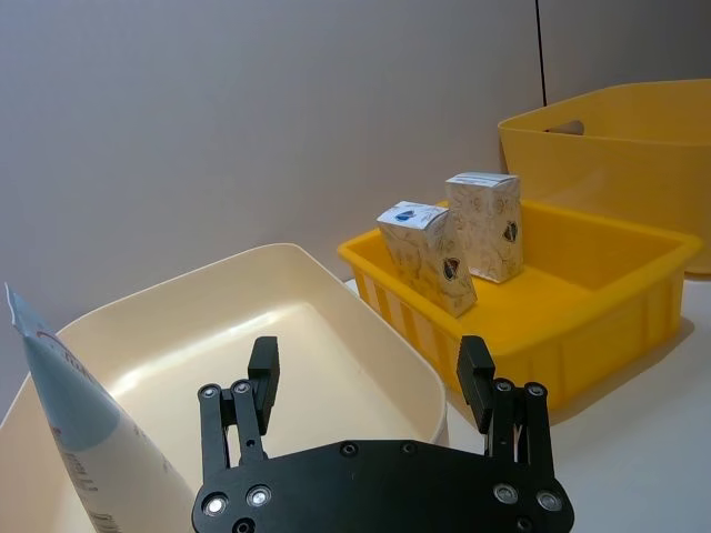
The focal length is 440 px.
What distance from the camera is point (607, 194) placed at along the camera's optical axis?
0.402 meters

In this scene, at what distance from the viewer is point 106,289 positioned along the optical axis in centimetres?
43.4

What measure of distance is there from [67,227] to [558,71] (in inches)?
23.53

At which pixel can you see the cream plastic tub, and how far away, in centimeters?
(323, 283), 39.6 centimeters

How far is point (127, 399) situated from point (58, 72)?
11.70 inches

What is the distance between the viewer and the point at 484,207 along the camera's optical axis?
400 millimetres

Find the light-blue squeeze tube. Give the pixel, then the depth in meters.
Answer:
(70, 416), 0.179 meters

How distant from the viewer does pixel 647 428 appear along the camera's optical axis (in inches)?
9.98

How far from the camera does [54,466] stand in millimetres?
317

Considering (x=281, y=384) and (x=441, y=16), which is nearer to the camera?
(x=281, y=384)

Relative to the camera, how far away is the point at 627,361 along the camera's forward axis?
297 millimetres

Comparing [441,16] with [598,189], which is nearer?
[598,189]

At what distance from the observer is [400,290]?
0.328 metres

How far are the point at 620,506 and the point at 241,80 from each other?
1.441ft

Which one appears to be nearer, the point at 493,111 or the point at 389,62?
the point at 389,62

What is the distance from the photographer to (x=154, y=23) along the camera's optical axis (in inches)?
15.00

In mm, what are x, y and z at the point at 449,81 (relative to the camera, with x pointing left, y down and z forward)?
(-111, -218, 508)

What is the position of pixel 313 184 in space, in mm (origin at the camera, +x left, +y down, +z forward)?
(45, -92, 483)

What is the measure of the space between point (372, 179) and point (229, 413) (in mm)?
392
